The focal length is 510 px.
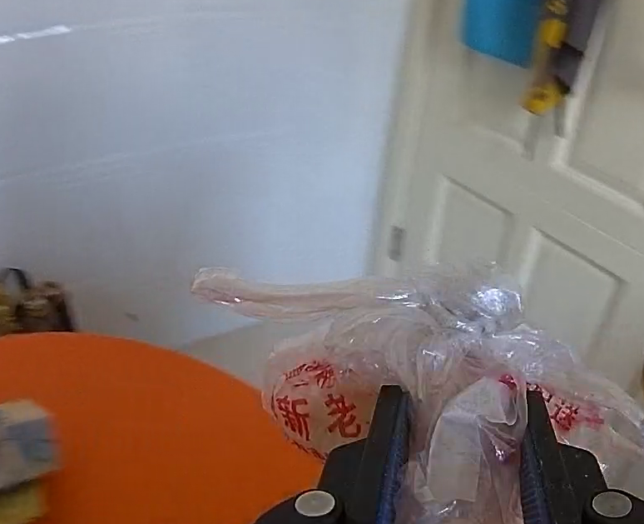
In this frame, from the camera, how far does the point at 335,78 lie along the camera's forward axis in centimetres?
118.9

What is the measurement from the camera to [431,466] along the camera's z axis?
97mm

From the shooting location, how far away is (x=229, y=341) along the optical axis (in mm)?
1440

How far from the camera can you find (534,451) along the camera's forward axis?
0.085 meters

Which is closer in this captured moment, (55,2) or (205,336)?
(55,2)

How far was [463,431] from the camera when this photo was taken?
96 mm

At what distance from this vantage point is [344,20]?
111.1 cm

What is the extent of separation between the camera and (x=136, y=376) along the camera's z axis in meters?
0.407

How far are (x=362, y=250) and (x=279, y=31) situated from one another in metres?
0.689

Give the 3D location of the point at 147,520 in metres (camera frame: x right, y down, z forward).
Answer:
(-0.125, 0.166, 0.301)

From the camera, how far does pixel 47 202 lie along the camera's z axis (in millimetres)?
1029

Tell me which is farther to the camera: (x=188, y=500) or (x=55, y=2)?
(x=55, y=2)

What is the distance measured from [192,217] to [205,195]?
0.064 meters

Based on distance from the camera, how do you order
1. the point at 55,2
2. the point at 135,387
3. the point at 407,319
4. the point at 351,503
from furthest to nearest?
1. the point at 55,2
2. the point at 135,387
3. the point at 407,319
4. the point at 351,503

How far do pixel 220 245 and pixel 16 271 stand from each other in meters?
0.526

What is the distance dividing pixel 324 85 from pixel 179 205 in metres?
0.439

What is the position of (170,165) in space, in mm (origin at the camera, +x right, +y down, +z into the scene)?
(-349, -211, 1127)

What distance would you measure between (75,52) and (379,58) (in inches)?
28.37

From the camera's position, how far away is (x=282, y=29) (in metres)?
1.067

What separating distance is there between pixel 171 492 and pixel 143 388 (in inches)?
3.93

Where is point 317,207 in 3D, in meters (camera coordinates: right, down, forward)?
(-0.014, -0.144, 1.366)

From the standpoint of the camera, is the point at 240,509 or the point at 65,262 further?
the point at 65,262

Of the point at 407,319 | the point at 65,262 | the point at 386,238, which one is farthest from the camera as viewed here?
the point at 386,238
